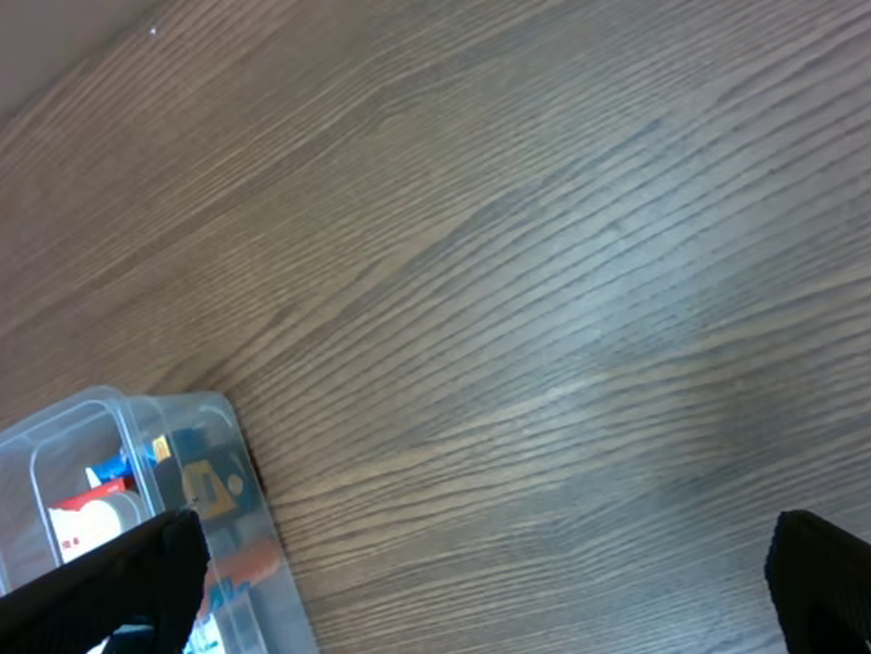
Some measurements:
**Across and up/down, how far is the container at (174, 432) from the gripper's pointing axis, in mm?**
left: 188 millimetres and down: 137 millimetres

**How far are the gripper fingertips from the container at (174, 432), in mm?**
326 millimetres

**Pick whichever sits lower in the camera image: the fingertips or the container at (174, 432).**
the fingertips

